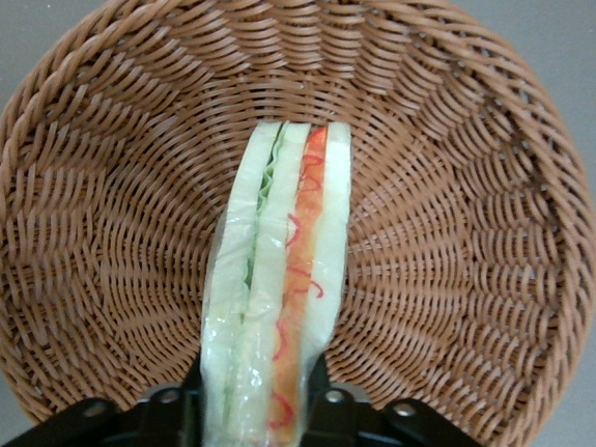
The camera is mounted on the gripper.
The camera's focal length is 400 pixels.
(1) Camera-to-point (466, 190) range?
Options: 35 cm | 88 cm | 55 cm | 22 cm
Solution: 22 cm
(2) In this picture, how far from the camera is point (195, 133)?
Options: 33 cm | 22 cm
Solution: 22 cm
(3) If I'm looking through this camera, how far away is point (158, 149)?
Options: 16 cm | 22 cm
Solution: 22 cm
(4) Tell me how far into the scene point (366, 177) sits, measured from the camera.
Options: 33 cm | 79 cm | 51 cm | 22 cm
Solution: 22 cm
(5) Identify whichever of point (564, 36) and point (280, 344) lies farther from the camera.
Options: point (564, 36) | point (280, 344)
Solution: point (564, 36)
